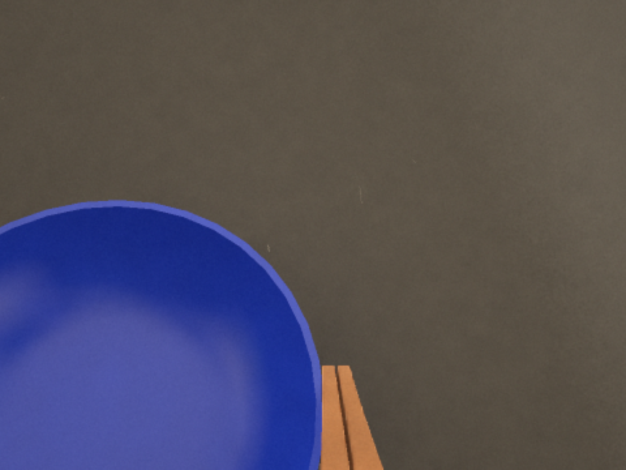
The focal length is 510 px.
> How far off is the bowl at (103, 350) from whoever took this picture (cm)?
22.8
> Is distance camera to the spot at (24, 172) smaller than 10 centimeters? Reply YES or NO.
NO
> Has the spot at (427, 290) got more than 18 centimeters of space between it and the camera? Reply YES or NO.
YES
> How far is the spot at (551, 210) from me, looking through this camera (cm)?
28.8
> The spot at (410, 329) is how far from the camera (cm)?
24.9
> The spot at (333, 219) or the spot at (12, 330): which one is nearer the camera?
spot at (12, 330)
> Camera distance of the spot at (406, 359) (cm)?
24.2
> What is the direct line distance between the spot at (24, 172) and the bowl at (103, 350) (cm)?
11.1
